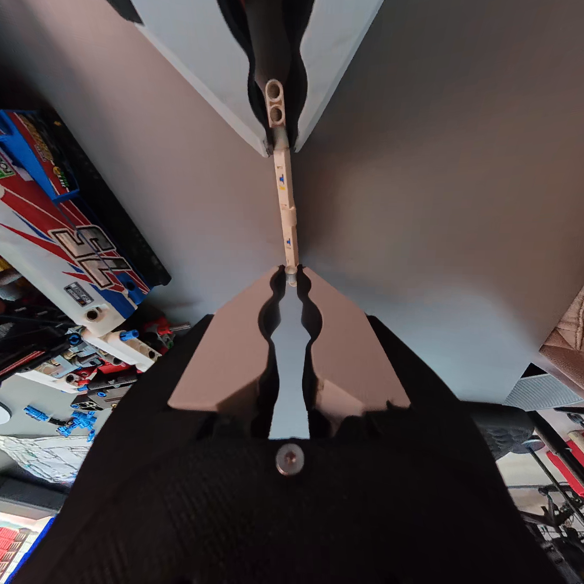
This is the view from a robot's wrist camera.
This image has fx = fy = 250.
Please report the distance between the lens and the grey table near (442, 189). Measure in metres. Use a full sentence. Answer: Looking through the camera, the grey table near (442, 189) is about 0.134 m away.
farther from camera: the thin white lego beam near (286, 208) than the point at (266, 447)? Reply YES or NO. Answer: YES
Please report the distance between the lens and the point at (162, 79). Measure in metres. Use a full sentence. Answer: In camera coordinates, the point at (162, 79) has a depth of 0.107 m.
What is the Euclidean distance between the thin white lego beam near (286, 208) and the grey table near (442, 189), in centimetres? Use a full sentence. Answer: In the real scene, the thin white lego beam near (286, 208) and the grey table near (442, 189) are separated by 8.7 cm, point to point.
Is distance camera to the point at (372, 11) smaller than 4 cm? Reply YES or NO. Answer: NO
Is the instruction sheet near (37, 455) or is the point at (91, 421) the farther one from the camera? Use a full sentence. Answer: Of the two, the instruction sheet near (37, 455) and the point at (91, 421), the farther is the instruction sheet near (37, 455).
